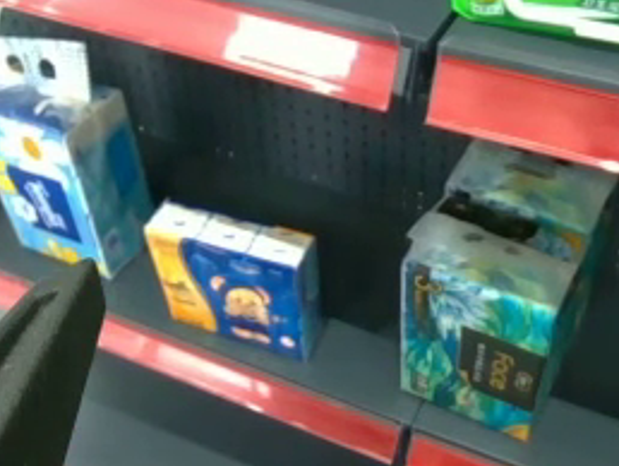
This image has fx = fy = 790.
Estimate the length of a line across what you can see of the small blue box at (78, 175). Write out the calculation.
True size ≈ 14.9 cm
Opposite edges: (3, 196), (137, 159)
Size in the image = sqrt((137 - 3)^2 + (196 - 159)^2) = 139 px
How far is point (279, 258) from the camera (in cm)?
69.1
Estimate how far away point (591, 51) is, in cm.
44.0
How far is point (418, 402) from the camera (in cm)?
75.3
